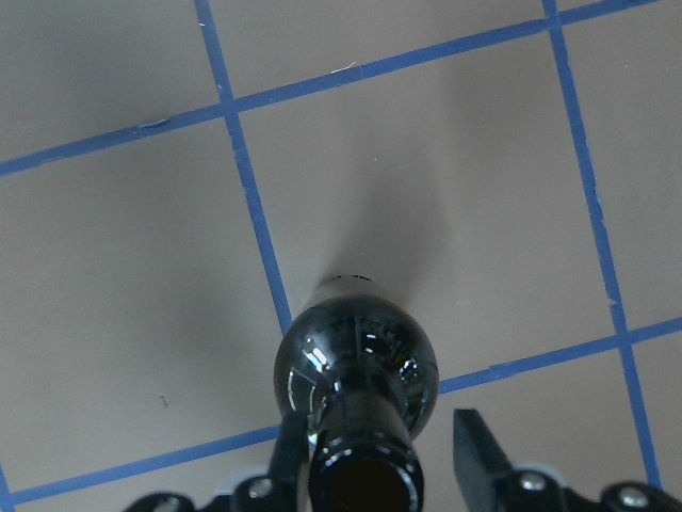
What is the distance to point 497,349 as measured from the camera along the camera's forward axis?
1.208 ft

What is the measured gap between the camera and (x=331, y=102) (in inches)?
13.99

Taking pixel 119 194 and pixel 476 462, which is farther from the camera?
pixel 119 194

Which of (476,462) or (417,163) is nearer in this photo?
(476,462)

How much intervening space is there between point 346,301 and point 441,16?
0.784 feet

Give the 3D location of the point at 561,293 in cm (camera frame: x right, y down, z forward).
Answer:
(15.9, 3.1, 36.6)

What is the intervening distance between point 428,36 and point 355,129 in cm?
8.4

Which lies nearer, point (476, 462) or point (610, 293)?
point (476, 462)

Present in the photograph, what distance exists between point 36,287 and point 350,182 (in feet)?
0.80

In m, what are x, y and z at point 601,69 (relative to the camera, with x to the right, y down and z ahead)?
(0.184, -0.133, 0.356)

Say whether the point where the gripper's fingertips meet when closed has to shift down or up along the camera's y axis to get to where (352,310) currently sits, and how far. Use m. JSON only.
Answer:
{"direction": "up", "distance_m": 0.034}

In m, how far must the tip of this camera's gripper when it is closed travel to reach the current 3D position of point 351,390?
0.02

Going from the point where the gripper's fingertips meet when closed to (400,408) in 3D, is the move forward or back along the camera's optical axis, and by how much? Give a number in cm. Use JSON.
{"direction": "forward", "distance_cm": 2.5}

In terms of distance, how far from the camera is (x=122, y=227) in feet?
1.18

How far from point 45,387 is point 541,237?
0.39 meters

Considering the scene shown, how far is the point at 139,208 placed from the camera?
14.12 inches

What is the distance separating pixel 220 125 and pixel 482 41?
0.650ft

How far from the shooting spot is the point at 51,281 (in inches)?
14.22

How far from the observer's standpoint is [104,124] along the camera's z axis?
0.35 metres

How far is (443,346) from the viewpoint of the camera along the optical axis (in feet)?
1.21

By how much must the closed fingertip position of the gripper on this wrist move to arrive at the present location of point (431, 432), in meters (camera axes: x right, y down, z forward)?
(0.052, 0.075, 0.211)

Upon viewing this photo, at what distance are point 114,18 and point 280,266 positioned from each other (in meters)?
0.21

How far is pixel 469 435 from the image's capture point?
14.0 centimetres

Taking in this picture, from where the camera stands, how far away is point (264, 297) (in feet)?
1.19

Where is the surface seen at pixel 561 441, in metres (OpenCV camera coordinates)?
(0.162, 0.143, 0.373)
